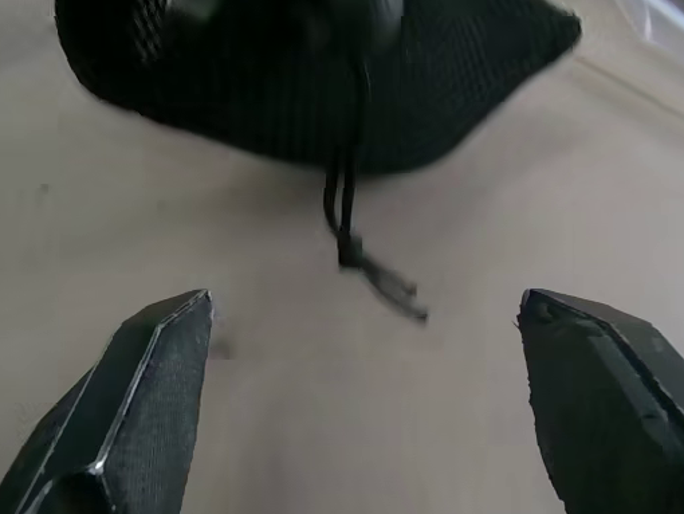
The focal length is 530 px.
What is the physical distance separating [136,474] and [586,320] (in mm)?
68

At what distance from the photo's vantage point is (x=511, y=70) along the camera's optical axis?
0.549ft

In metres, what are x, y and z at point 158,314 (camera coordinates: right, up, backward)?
(-0.029, -0.009, -0.081)

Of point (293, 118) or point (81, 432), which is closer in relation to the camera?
point (81, 432)

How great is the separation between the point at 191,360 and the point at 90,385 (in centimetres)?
2.4

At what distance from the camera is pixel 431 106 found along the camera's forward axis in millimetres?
155

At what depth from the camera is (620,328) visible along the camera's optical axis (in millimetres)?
77

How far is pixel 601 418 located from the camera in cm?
7.3

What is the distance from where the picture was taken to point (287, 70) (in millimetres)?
127

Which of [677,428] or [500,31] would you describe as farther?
[500,31]

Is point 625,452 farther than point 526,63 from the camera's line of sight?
No

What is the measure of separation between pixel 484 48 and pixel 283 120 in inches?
2.81

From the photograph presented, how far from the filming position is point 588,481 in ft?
0.243

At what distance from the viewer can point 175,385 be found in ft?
0.262

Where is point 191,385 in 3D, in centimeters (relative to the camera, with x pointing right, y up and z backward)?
(-2.5, -2.1, -8.7)

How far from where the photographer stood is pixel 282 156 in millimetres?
134

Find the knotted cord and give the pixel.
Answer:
[349, 234]

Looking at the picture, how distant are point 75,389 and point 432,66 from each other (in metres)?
0.129
